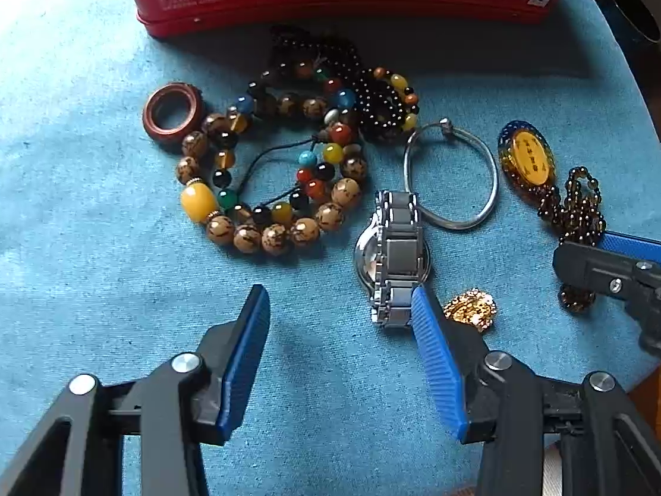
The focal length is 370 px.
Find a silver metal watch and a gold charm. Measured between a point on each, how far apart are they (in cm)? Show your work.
Silver metal watch: pixel (392, 253), depth: about 13.3 cm
Gold charm: pixel (474, 307), depth: about 14.0 cm
Gap across the image: about 4.4 cm
Depth gap = 14.0 - 13.3 = 0.7 cm
Total distance = sqrt(gap across the image^2 + depth gap^2) = sqrt(4.4^2 + 0.7^2) = 4.5 cm
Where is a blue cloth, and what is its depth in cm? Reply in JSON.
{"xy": [48, 253], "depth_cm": 12.9}
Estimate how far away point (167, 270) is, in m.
0.135
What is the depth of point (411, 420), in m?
0.129
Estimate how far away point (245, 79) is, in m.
0.162
